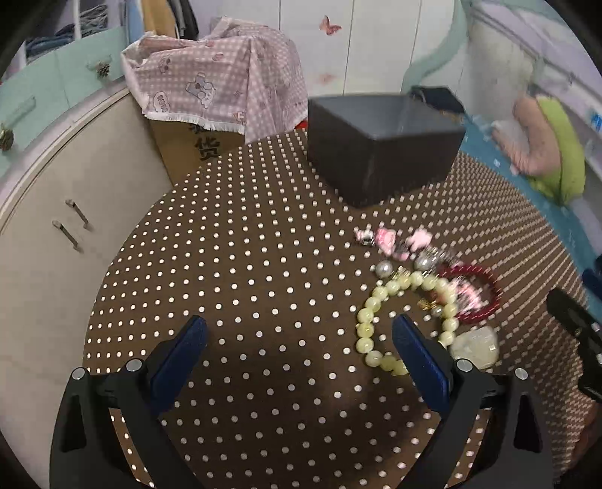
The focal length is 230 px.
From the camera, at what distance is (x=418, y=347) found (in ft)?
0.263

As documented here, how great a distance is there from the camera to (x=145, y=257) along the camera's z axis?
0.526ft

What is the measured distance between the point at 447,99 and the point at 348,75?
617 millimetres

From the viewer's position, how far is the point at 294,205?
7.59 inches

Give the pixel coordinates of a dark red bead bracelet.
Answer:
(485, 297)

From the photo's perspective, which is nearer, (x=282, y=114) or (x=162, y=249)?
(x=162, y=249)

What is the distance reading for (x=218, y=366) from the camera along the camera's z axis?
4.65 inches

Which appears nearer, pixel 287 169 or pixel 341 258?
pixel 341 258

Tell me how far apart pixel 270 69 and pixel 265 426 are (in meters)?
0.883

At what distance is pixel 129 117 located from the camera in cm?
52.5

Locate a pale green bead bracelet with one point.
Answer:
(380,301)

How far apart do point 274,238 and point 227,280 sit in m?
0.047

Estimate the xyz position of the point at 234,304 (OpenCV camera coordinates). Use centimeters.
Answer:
(-4.3, 3.4, 14.2)

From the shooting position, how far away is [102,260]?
1.628 ft

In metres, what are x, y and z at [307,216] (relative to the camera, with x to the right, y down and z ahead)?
(0.004, -0.029, 0.185)

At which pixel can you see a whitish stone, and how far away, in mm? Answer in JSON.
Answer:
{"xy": [476, 344], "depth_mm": 116}

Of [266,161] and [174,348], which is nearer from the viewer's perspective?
[174,348]

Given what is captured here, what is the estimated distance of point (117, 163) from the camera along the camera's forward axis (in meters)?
0.523

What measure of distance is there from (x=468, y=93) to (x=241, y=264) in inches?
74.27

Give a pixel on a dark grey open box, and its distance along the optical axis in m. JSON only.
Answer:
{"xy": [380, 147], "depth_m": 0.142}

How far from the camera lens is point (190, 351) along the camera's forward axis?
0.089m

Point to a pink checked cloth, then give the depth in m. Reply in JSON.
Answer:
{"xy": [222, 83], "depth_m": 0.512}

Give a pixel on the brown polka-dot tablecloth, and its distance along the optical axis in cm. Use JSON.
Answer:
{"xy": [263, 263], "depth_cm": 16.0}
